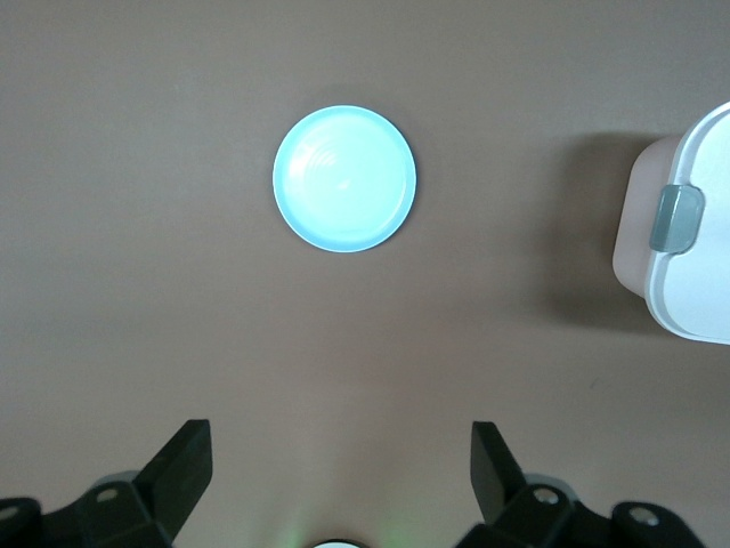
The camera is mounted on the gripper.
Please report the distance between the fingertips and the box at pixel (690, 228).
That's about 425mm.

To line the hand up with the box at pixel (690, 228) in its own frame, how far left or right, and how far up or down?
Shift 320mm right and 87mm up.

